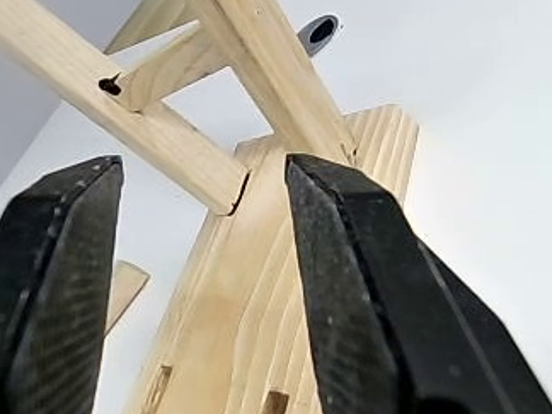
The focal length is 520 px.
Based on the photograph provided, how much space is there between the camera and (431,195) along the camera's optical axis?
281 mm

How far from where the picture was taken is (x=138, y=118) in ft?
1.039

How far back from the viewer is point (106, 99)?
30.6cm

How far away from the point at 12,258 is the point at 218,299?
24.3 cm

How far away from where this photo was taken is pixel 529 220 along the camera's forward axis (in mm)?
243

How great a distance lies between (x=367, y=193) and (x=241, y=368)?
203 millimetres

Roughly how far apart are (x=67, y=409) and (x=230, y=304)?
0.225m

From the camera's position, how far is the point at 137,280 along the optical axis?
1.342 ft

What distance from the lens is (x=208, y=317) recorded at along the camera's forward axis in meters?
0.299

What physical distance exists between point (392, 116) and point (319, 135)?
0.057 m

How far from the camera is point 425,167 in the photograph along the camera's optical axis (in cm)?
29.3

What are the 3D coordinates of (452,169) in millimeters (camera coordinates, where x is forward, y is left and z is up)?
(282, -89, 20)

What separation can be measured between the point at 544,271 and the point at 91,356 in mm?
200

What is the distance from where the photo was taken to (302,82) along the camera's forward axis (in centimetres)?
24.9

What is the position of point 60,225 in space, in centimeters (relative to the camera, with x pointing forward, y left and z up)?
(6.6, 2.9, -0.3)

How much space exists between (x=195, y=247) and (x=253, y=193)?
0.053m

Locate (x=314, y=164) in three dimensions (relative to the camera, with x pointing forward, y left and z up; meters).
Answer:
(0.097, -0.007, 0.008)

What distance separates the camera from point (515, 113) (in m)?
0.276
